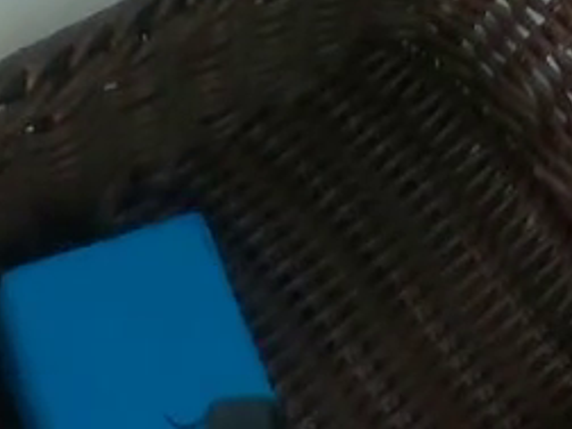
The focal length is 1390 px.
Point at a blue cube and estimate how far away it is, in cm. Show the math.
Location: (121, 332)
Edges: (17, 399), (241, 320)
Size in the image = sqrt((241 - 17)^2 + (399 - 320)^2) = 238 px
Real size: about 5.4 cm
Depth = focal length * real size / size in the image = 1390 * 5.4 / 238 = 31.5 cm
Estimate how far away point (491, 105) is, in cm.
40.9
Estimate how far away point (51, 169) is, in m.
0.348
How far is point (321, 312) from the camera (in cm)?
38.1
